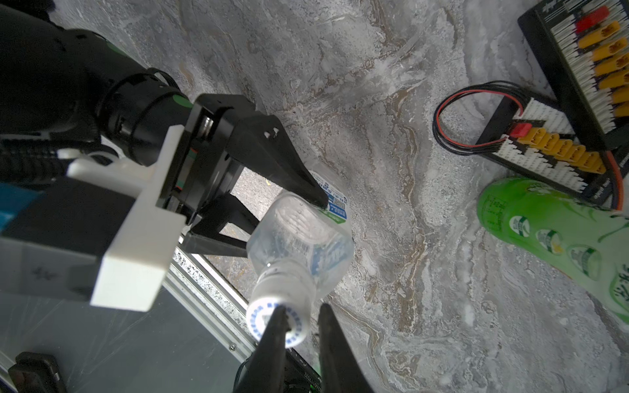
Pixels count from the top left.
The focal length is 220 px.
A speaker who always confuses left and right asks for 'the left one' of the whitish cap located at (259, 318) and the green bottle located at (544, 238) in this picture. Which do they actually want, the green bottle located at (544, 238) or the whitish cap located at (259, 318)?
Answer:
The green bottle
After trading the spots of the whitish cap located at (259, 318) and the green bottle located at (544, 238), which way would the green bottle located at (544, 238) have moved in the picture, left or right?
Answer:
Left
Ranking the objects by how close they appear to the image's bottom edge, closest first, does the whitish cap located at (259, 318) rank above the green bottle located at (544, 238)?
Answer:
Yes
To get the whitish cap located at (259, 318) sharp after focusing on the green bottle located at (544, 238), would the focus have to move farther out?
Answer:
No
